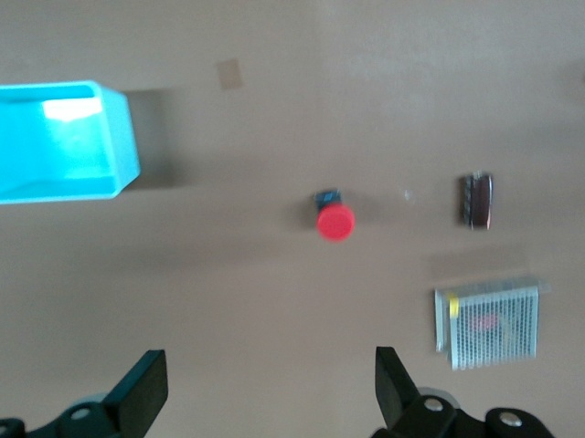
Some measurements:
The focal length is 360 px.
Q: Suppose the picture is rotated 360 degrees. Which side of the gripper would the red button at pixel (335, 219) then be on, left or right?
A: right
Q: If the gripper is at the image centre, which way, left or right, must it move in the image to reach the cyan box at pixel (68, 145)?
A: left
